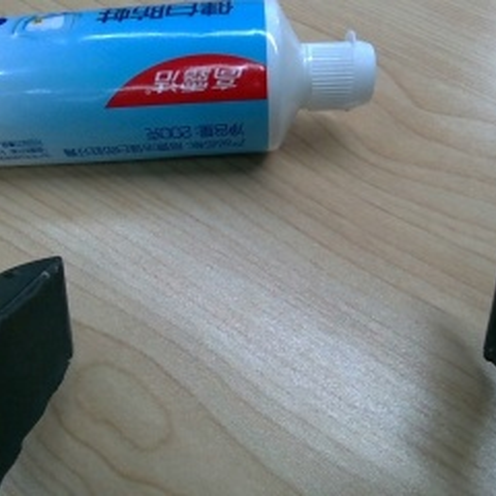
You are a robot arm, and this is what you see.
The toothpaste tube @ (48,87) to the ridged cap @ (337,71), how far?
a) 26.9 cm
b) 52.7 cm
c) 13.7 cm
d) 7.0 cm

d) 7.0 cm

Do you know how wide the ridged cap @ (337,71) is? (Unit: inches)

0.7 in

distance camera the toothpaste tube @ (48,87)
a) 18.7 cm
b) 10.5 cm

b) 10.5 cm

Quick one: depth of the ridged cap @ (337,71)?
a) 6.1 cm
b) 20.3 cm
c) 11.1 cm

c) 11.1 cm

